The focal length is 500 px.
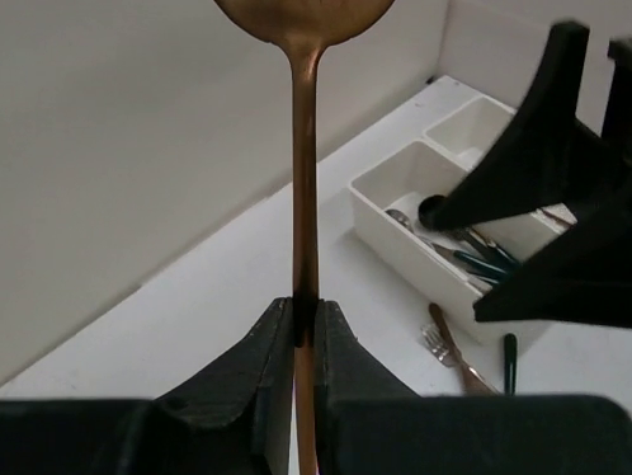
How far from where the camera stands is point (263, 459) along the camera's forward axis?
0.070m

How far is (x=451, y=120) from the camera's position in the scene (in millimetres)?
725

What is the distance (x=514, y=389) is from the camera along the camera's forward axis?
54.9 centimetres

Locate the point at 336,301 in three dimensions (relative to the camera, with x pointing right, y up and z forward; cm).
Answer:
(2.7, -8.2, 63.3)

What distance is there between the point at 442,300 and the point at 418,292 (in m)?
0.043

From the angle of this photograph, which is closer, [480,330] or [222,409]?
[222,409]

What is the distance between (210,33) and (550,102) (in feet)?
1.256

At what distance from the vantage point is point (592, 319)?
210 mm

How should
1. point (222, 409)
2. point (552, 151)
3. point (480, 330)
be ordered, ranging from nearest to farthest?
point (222, 409) < point (552, 151) < point (480, 330)

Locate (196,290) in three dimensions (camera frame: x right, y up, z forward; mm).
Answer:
(-157, -69, 650)

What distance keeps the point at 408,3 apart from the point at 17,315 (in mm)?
674

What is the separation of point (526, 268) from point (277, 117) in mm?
522

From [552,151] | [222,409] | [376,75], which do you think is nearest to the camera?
[222,409]

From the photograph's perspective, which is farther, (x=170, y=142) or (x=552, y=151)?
(x=170, y=142)

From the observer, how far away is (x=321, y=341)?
106 millimetres

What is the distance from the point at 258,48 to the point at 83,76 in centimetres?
21.0

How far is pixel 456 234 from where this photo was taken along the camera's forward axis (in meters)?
0.682

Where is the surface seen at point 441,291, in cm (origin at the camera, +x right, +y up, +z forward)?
(15.0, -6.5, 59.2)

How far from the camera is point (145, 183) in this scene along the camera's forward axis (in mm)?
568

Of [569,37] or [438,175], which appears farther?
[438,175]

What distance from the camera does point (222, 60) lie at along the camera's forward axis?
55.3cm

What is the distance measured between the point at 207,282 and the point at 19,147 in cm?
28.5

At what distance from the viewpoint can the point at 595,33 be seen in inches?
28.07
